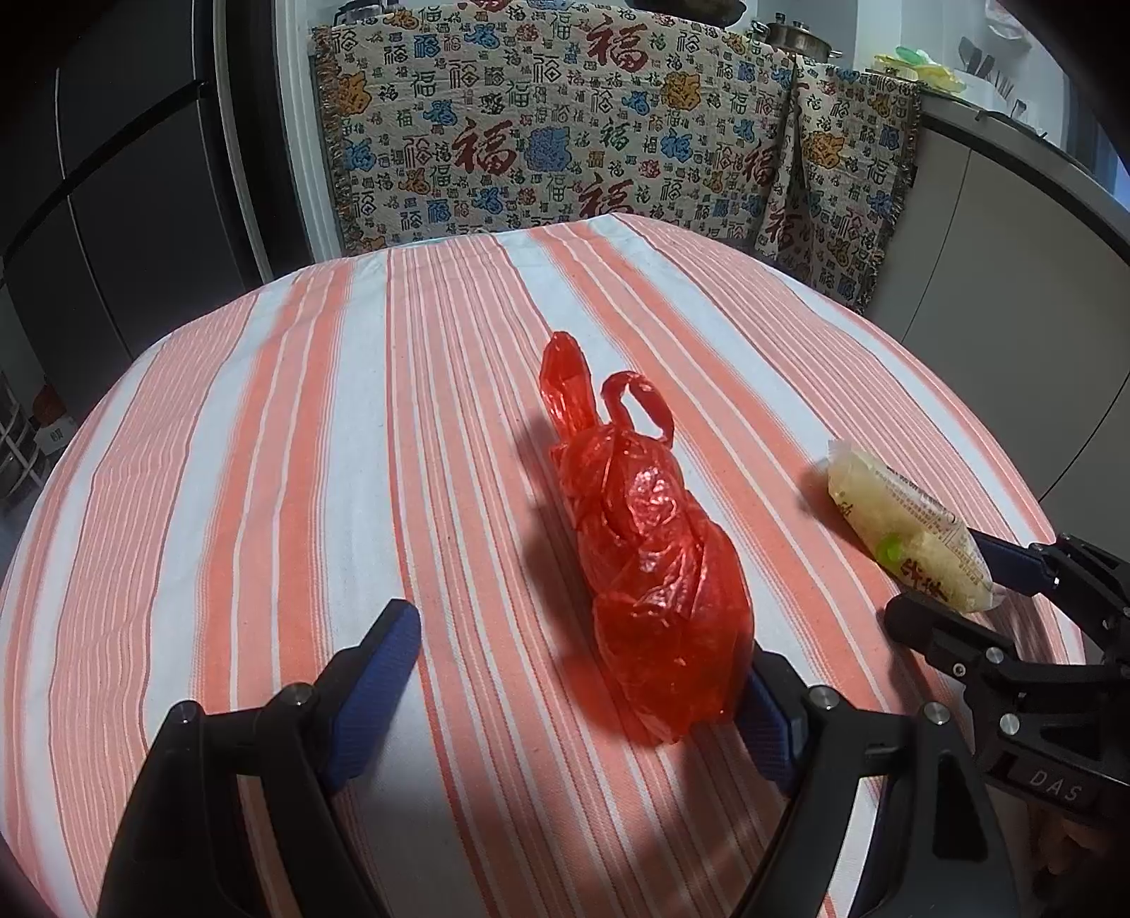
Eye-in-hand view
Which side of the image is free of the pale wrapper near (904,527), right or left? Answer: Left
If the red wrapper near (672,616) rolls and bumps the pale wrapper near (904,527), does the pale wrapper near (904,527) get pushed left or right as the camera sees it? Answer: Right
